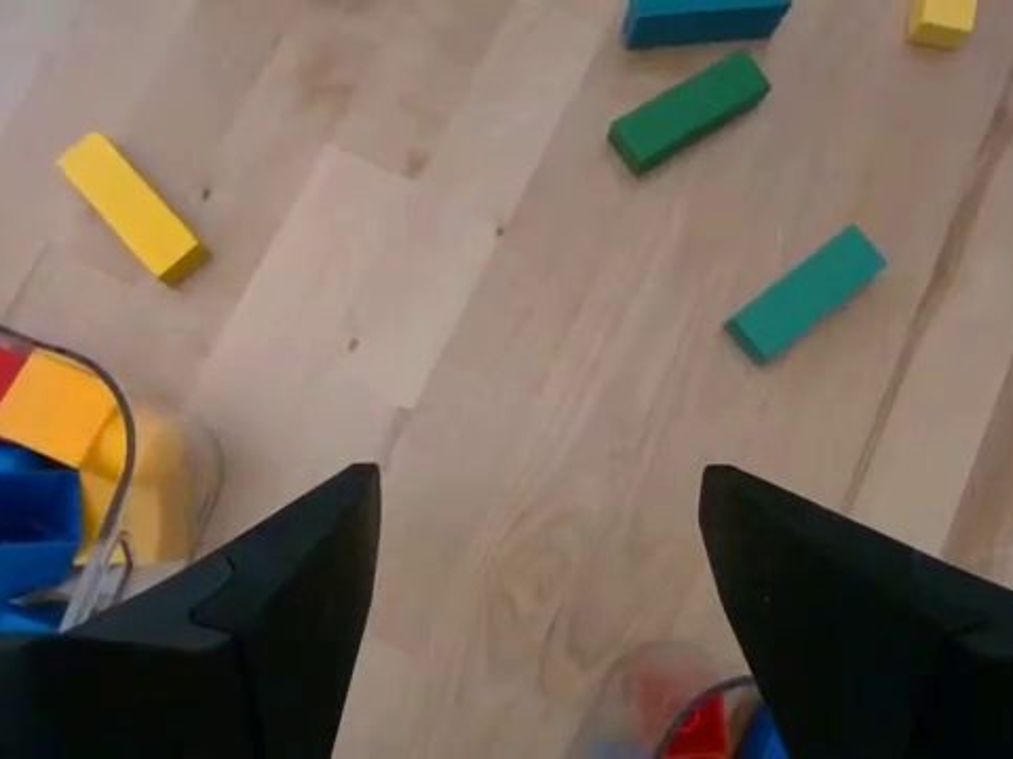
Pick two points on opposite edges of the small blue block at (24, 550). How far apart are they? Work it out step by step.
Real size ≈ 4.5 cm
Edge pixels: (24, 473), (24, 593)
Size in the image = 593 - 473 = 120 px
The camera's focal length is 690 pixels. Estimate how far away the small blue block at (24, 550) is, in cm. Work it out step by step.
Depth = focal length * real size / size in the image = 690 * 4.5 / 120 = 25.9 cm
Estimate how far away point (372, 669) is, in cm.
28.6
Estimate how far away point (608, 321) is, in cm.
31.1
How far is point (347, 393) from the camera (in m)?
0.304
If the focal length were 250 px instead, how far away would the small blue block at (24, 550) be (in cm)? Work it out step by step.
Depth = focal length * real size / size in the image = 250 * 4.5 / 120 = 9.4 cm
